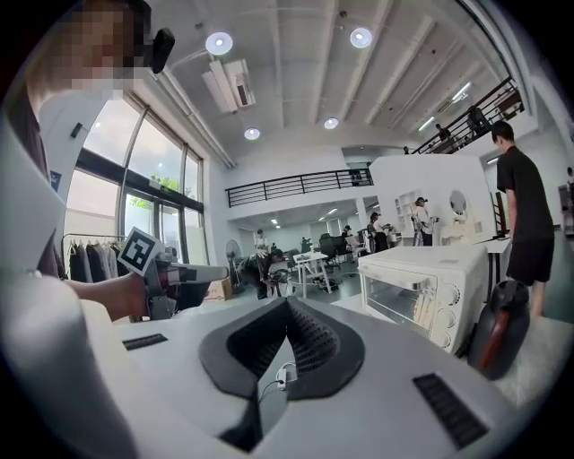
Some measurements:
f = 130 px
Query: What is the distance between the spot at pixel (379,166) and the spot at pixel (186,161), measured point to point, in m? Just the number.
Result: 6.254
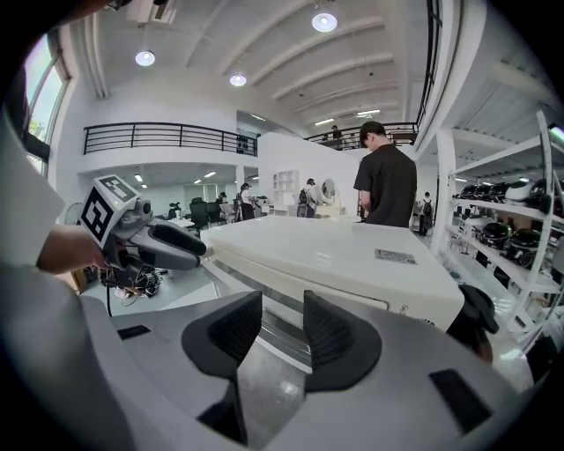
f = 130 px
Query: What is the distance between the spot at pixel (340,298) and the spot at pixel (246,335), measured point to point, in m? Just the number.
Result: 0.088
